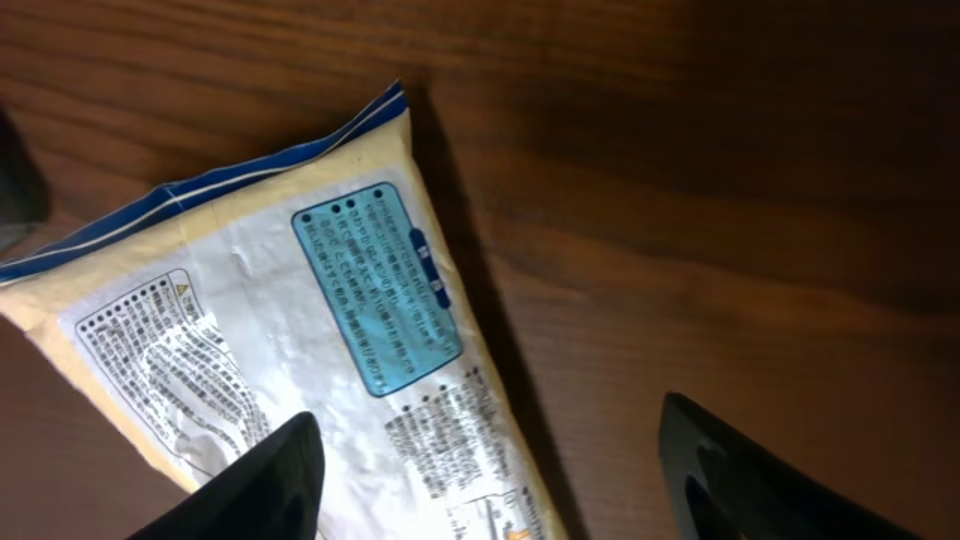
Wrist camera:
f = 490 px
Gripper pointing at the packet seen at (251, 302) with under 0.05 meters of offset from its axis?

No.

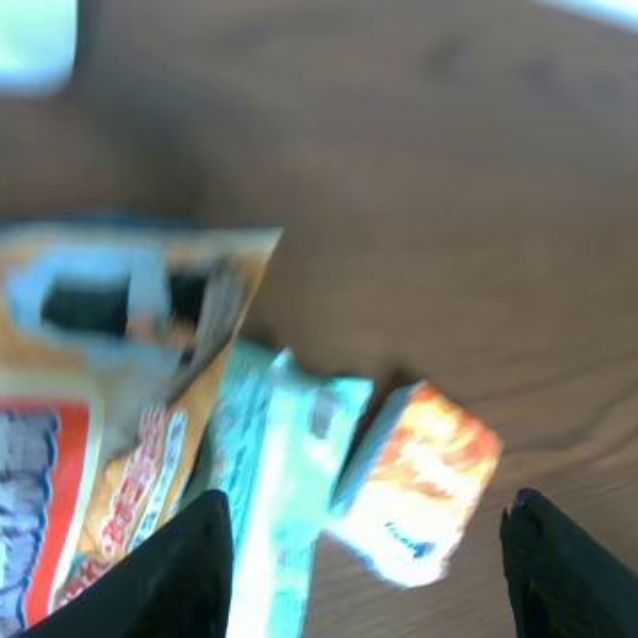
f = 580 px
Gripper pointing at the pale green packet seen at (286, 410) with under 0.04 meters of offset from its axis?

No.

